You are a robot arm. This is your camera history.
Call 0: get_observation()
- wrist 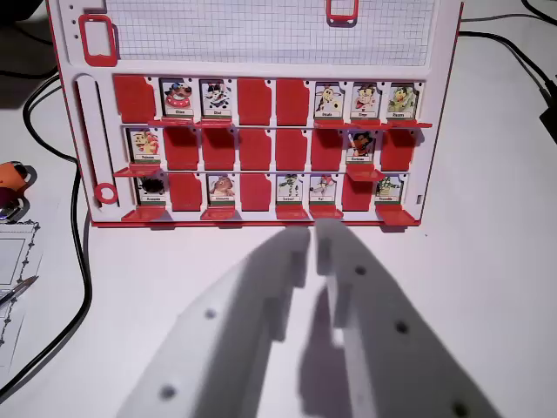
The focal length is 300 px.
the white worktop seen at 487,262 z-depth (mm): 283
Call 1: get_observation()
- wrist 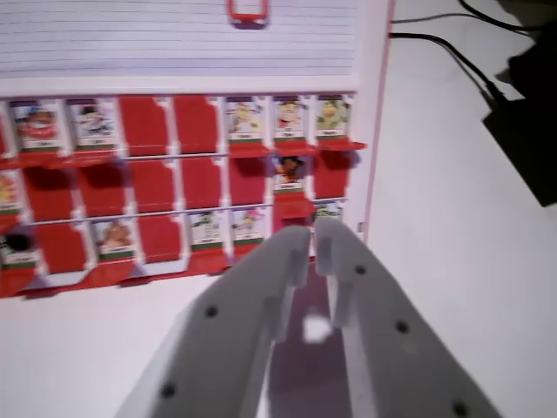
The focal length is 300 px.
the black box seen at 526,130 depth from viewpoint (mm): 319
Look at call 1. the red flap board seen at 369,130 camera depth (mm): 218
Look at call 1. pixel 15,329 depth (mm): 204
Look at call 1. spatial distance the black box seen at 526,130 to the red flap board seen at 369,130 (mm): 223
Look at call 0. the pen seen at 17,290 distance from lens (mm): 252
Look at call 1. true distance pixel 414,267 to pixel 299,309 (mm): 105
